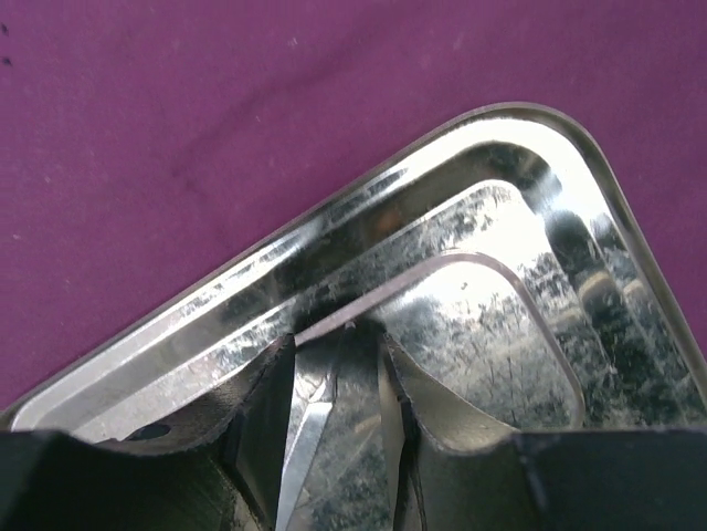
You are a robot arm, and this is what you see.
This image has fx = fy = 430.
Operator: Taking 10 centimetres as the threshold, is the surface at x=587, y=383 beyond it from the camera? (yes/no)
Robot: Yes.
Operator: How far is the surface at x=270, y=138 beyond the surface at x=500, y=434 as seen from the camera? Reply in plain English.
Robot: 6.9 centimetres.
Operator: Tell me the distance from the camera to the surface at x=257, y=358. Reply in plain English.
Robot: It's roughly 11.9 centimetres from the lens.
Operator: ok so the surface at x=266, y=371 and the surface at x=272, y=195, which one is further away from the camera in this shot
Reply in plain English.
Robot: The surface at x=272, y=195.
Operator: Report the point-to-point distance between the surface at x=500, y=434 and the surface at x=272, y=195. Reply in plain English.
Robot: Best guess: 10.2 centimetres.
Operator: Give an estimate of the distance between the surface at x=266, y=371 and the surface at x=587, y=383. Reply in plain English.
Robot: roughly 11.6 centimetres
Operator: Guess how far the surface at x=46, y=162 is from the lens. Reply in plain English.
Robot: Somewhere near 14.0 centimetres.
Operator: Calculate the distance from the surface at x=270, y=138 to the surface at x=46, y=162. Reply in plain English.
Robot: The distance is about 7.5 centimetres.
